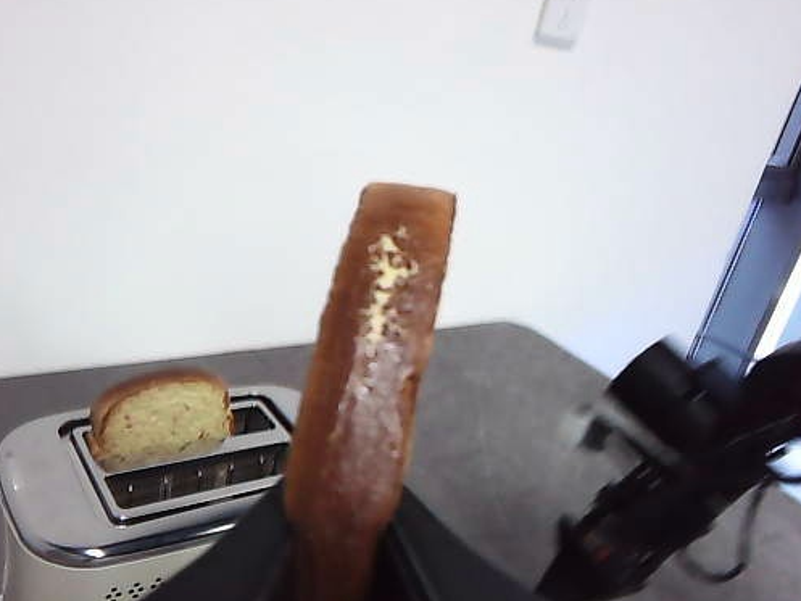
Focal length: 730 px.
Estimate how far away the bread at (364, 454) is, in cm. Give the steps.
True size ≈ 1.6 cm
Endpoints: (293, 443), (407, 462)
Apparent size = sqrt((407 - 293)^2 + (462 - 443)^2) = 116 px
Depth = focal length * true size / apparent size = 730 * 1.6 / 116 = 10.1 cm
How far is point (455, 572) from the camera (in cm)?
9.0
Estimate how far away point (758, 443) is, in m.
0.457
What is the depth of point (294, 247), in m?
1.040
